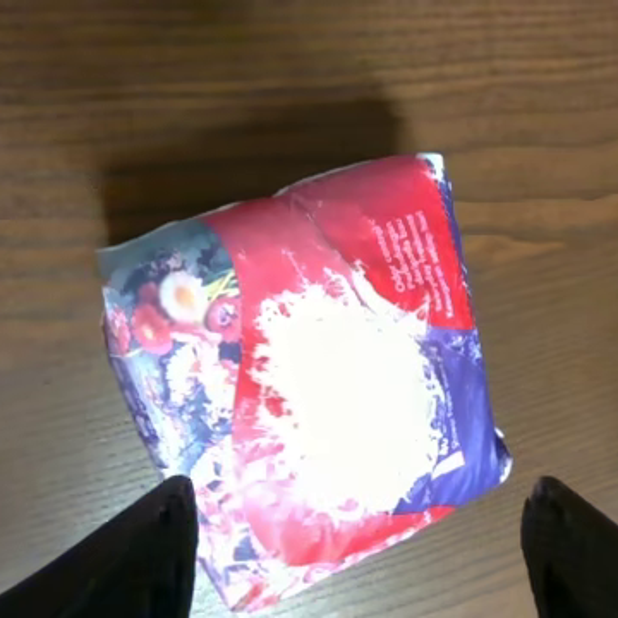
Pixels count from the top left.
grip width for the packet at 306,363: 11.5cm
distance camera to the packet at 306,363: 17.4cm
